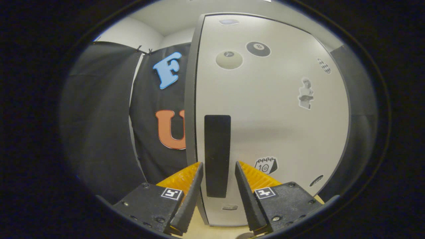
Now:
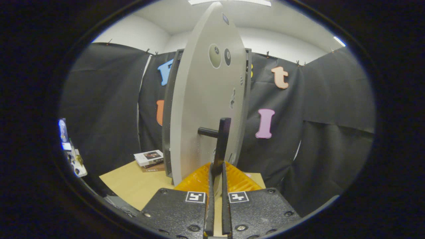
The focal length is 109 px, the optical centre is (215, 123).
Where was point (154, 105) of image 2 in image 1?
[153, 119]
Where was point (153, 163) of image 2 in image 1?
hidden
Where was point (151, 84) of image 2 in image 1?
[145, 89]
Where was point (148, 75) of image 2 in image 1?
[140, 79]
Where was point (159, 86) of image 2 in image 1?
[157, 90]
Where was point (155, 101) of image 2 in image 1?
[153, 113]
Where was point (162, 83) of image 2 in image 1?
[162, 86]
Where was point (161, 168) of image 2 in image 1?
hidden
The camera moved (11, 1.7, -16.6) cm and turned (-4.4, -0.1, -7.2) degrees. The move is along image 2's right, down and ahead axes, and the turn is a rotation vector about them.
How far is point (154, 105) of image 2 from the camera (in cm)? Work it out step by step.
In image 1: (153, 119)
Lens distortion: too large to triangulate
Depth: about 84.2 cm
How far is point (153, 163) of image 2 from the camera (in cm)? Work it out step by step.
In image 1: hidden, so can't triangulate
Depth: about 67.8 cm
